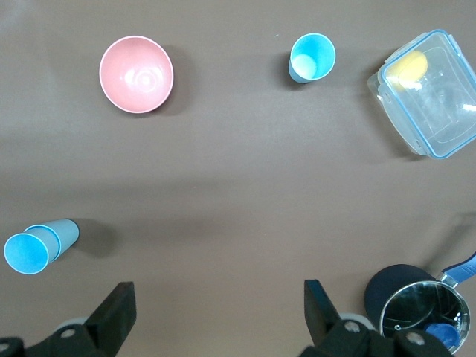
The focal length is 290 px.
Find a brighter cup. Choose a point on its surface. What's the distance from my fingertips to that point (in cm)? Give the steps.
Where the fingertips would meet: pixel (220, 284), depth ≈ 16.4 cm
Brighter cup: pixel (313, 52), depth ≈ 54.6 cm
Ahead = object depth − fingertip depth = 54.6 − 16.4 = 38.2 cm
Right of the fingertips ≈ 15.1 cm
Down from the fingertips ≈ -30.2 cm
Straight-line distance = √(ahead² + right² + down²) = √(38.2² + 15.1² + (-30.2)²) = 51.0 cm
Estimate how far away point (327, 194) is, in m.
0.597
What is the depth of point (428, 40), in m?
0.507
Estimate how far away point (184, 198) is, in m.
0.600
